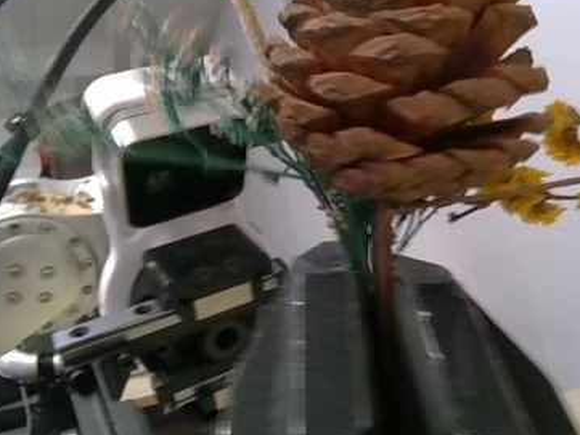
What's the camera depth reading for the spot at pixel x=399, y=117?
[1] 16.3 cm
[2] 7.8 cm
[2]
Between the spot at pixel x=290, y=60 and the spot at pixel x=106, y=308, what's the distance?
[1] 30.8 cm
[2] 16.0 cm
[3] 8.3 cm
[2]
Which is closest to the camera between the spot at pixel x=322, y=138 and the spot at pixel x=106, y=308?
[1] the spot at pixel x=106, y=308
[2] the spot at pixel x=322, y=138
[2]
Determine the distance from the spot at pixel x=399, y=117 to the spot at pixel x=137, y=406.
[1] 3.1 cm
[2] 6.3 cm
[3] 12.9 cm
[3]
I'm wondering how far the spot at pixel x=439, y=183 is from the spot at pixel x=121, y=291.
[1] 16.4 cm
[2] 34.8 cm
[1]
